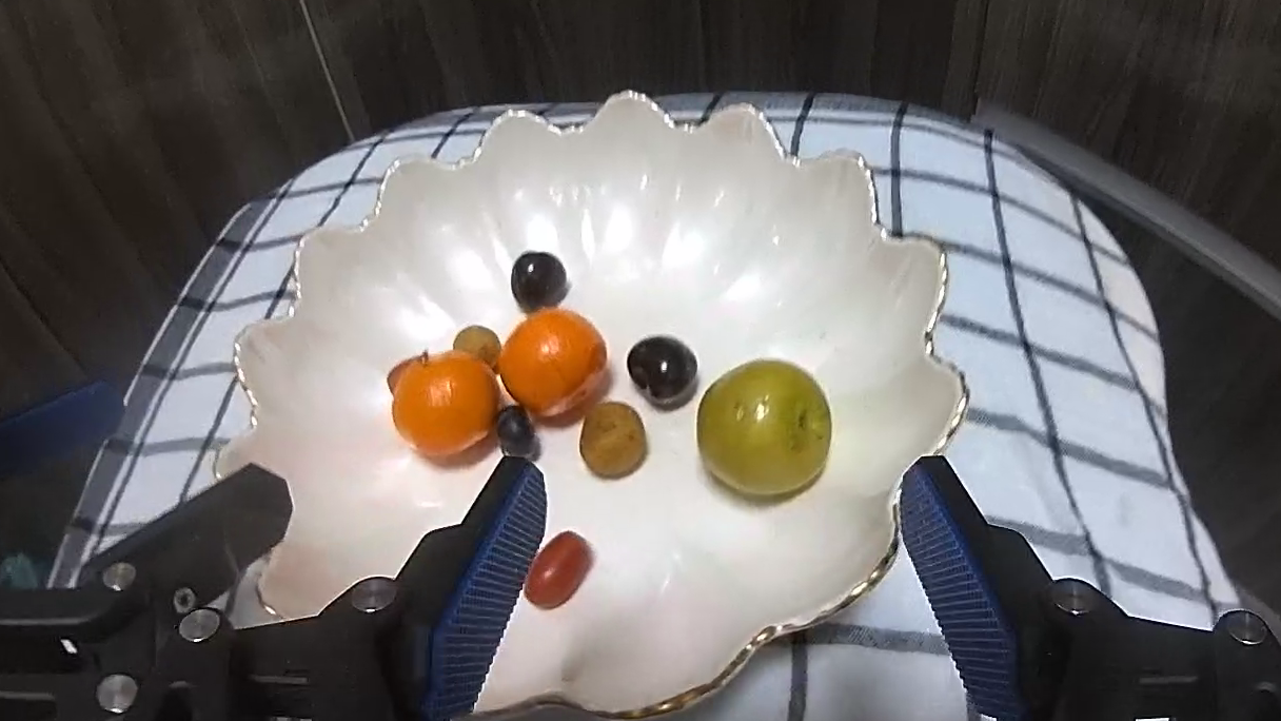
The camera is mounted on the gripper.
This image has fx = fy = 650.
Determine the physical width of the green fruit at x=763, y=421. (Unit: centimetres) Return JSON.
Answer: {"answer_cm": 4.7}
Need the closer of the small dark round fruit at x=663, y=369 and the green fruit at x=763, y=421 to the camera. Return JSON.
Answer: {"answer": "green fruit"}
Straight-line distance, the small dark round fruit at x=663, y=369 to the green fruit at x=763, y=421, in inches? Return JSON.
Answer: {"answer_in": 2.3}
